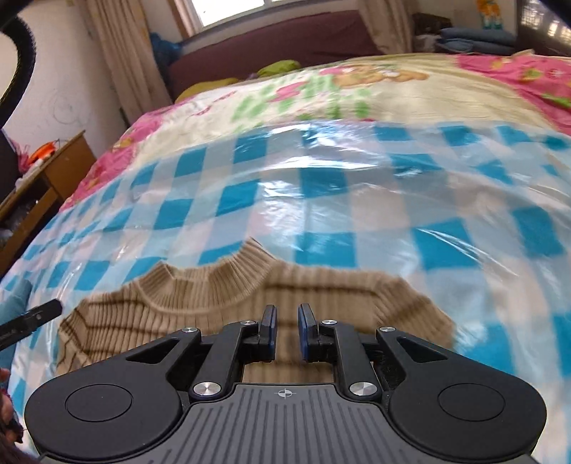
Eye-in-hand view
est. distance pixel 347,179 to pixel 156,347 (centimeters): 27.0
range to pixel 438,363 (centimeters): 6.0
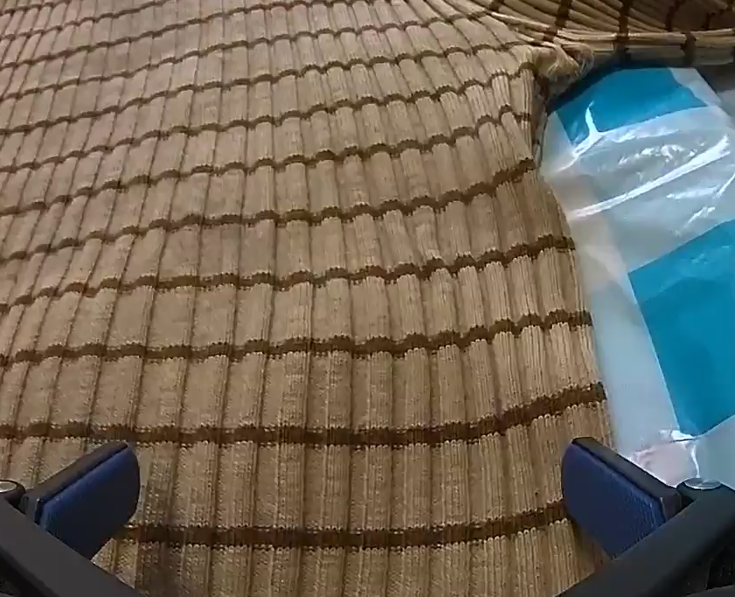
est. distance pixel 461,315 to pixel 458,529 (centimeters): 6.4
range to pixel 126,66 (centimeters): 28.5
